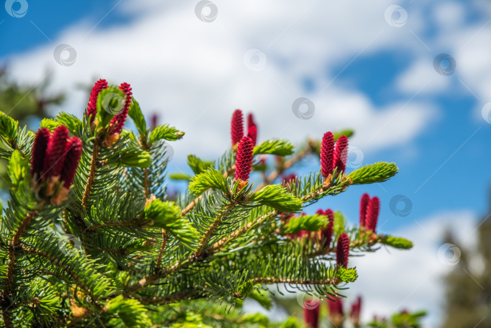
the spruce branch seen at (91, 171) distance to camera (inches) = 19.9
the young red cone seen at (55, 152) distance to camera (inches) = 17.1
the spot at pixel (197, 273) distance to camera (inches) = 24.4
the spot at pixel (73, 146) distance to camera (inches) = 17.5
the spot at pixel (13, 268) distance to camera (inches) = 20.3
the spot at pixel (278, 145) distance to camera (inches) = 26.3
